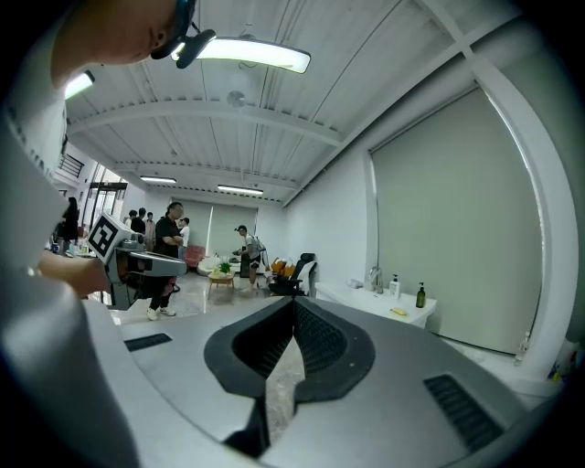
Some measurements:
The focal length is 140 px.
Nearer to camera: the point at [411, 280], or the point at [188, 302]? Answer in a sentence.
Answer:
Of the point at [411, 280] and the point at [188, 302], the shallower in depth is the point at [411, 280].
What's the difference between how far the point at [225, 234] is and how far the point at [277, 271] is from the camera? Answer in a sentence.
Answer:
The depth of the point at [225, 234] exceeds that of the point at [277, 271] by 104cm.
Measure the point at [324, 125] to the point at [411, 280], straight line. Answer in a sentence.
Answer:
In the real scene, the point at [324, 125] and the point at [411, 280] are separated by 213cm, point to point.
